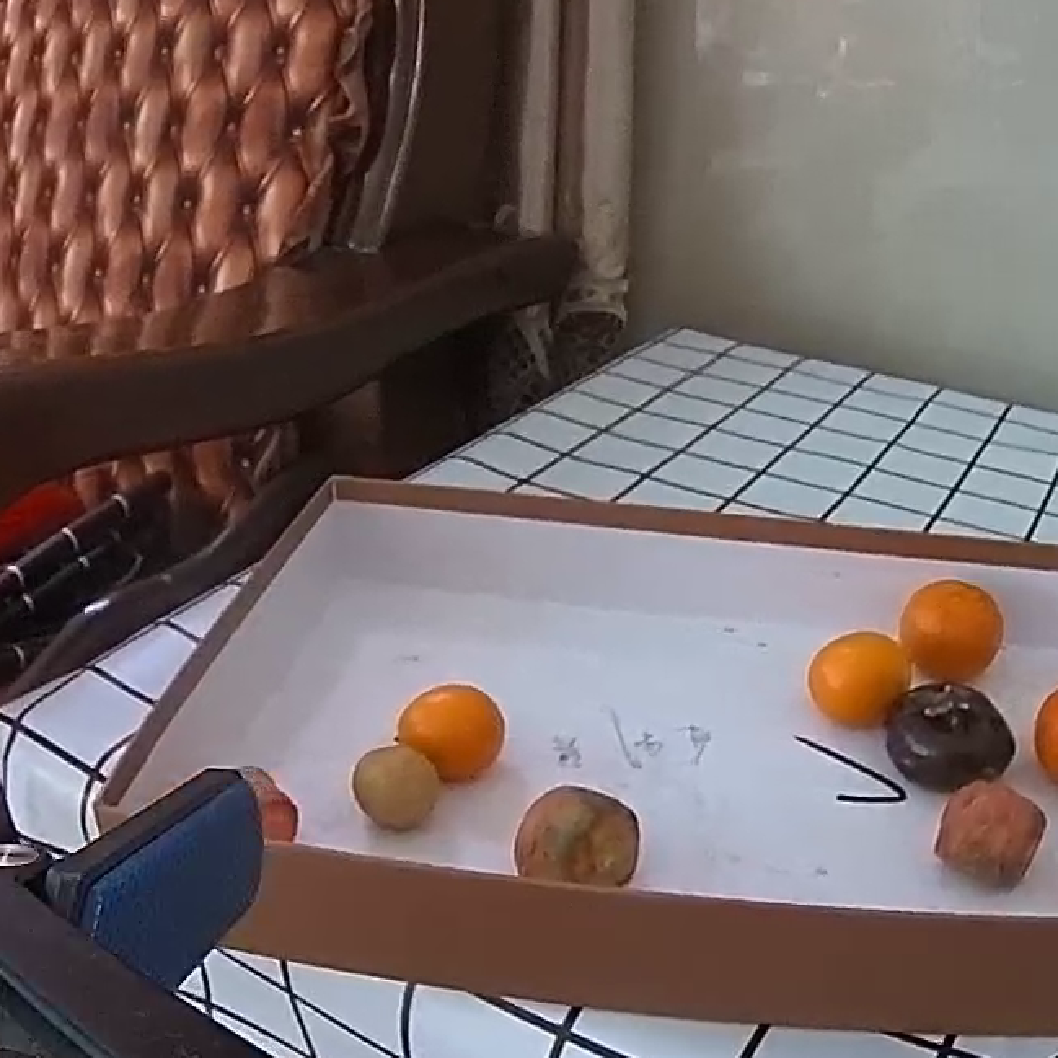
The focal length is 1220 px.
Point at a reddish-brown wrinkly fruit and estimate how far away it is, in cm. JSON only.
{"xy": [988, 830], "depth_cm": 34.1}
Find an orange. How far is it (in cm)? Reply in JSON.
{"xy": [450, 729], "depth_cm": 37.4}
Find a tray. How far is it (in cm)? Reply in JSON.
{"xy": [667, 954], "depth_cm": 29.0}
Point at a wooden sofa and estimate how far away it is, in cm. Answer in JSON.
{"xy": [48, 145], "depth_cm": 81.2}
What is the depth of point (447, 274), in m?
0.69
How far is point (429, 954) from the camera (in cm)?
29.9
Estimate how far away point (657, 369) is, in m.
0.77
